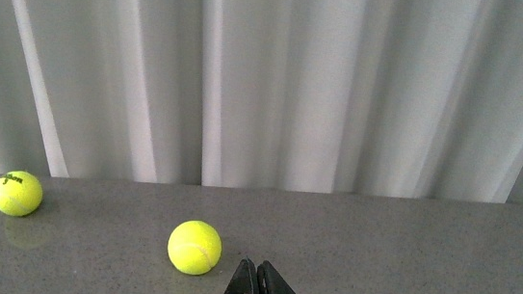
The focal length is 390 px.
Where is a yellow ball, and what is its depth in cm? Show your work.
Position in the image: (194, 243)
Opposite edges: (168, 247), (221, 247)
Size in the image = 221 − 168 = 53 px
Real size ≈ 6.6 cm
Depth = focal length × real size / size in the image = 390 × 6.6 / 53 = 48.6 cm
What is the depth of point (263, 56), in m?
0.586
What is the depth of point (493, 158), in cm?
64.5
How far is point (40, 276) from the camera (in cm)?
49.0
